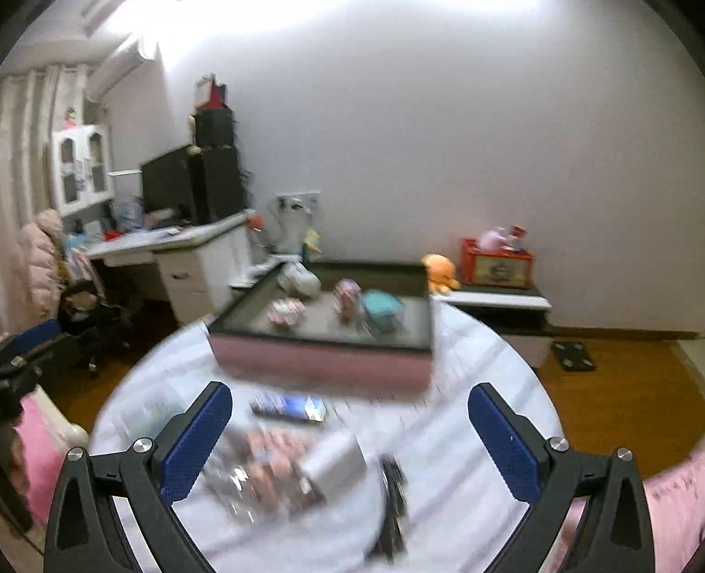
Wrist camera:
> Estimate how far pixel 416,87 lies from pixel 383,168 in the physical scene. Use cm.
about 46.4 cm
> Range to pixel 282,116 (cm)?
about 126.6 cm
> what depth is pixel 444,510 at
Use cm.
about 16.1 cm
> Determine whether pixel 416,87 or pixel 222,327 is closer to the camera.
pixel 222,327
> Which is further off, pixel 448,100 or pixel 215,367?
pixel 448,100
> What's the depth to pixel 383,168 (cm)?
about 130.1 cm
